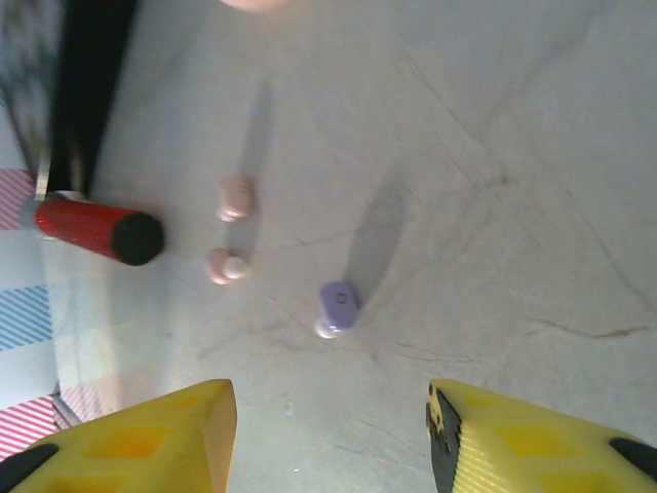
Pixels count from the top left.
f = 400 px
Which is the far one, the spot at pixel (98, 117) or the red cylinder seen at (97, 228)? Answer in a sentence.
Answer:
Comparing how far the spot at pixel (98, 117) and the red cylinder seen at (97, 228) are from the camera, the farther is the spot at pixel (98, 117).
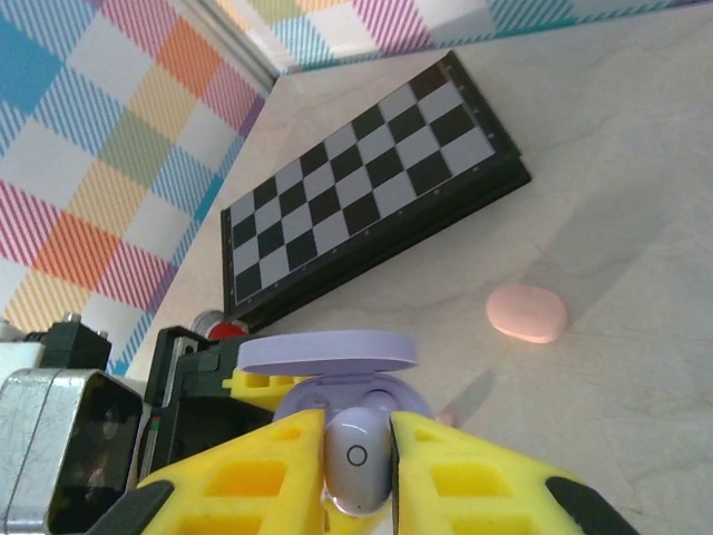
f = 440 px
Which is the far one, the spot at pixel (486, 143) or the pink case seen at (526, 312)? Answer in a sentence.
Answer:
Comparing how far the spot at pixel (486, 143) and the pink case seen at (526, 312) are from the camera, the farther is the spot at pixel (486, 143).
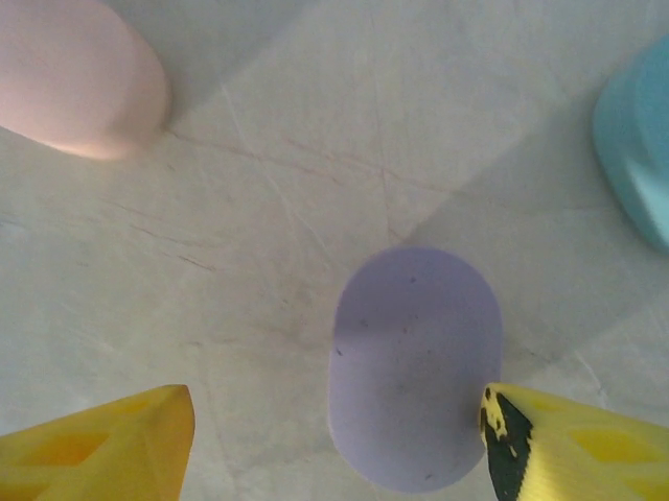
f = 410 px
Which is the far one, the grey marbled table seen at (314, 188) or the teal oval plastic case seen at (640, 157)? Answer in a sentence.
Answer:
Comparing how far the grey marbled table seen at (314, 188) and the teal oval plastic case seen at (640, 157) are from the camera, the farther is the grey marbled table.
